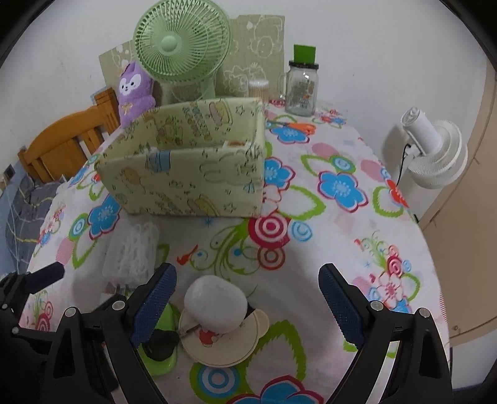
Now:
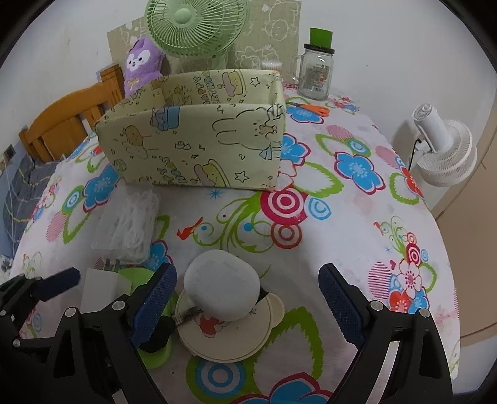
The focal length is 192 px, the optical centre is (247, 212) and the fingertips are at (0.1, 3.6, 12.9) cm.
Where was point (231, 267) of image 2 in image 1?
[222, 289]
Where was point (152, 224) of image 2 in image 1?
[154, 252]
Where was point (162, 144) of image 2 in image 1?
[157, 182]
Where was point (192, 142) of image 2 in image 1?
[183, 181]
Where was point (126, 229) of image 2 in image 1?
[132, 258]
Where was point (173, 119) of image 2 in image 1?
[165, 163]
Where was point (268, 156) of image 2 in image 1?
[251, 190]
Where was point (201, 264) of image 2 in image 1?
[198, 288]
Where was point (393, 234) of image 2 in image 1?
[373, 249]
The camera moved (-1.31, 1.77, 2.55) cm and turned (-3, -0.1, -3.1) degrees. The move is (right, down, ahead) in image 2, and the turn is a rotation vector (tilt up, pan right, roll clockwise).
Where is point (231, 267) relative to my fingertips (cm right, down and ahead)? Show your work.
Match in image 1: (222, 289)
Lens distortion: too large to triangulate
Estimated depth: about 12.9 cm
Right of the camera = (x - centre x) * depth / focal length = (231 - 247) * 12.9 / 192 = -1.1 cm
Down from the camera = (y - centre y) * depth / focal length = (267 - 212) * 12.9 / 192 = 3.7 cm
From the fingertips = (right, down, depth) - fingertips = (-1.1, 3.7, 12.9) - (0.1, 3.6, 12.9) = (-1.2, 0.1, 0.0) cm
Between the fingers? yes
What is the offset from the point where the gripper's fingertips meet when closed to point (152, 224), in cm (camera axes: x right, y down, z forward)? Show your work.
Match in image 1: (154, 252)
Lens distortion: too large to triangulate
Estimated depth: about 17.3 cm
Right of the camera: about -9.4 cm
Down from the camera: about 1.1 cm
From the fingertips = (right, down, depth) - fingertips = (-9.4, 1.1, 17.3) - (0.1, 3.6, 12.9) = (-9.5, -2.5, 4.4) cm
Between the fingers? no
